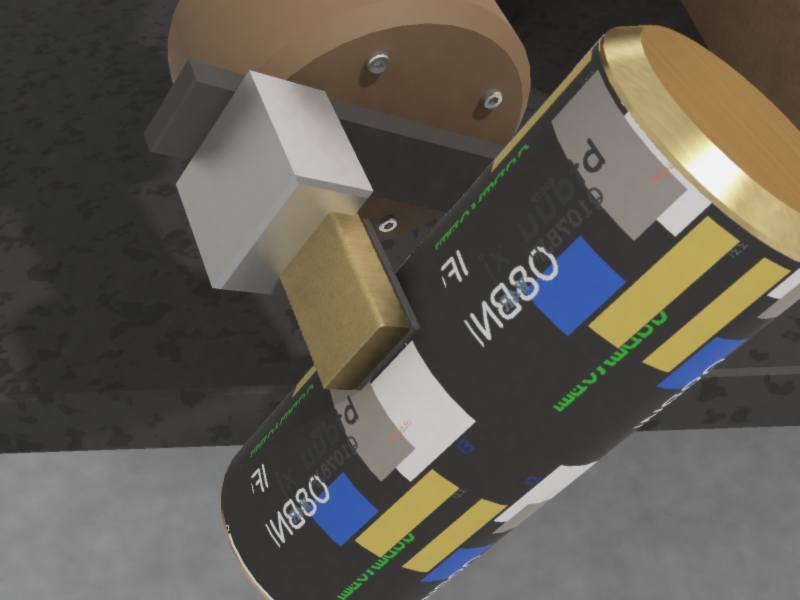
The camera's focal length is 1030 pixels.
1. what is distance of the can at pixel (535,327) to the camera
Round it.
Roughly 6 in.
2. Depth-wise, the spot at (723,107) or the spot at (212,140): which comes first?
The spot at (723,107).
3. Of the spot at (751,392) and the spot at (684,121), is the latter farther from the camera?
Nope.
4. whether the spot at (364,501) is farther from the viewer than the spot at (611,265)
Yep.
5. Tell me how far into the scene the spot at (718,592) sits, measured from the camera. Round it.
Roughly 49 in.
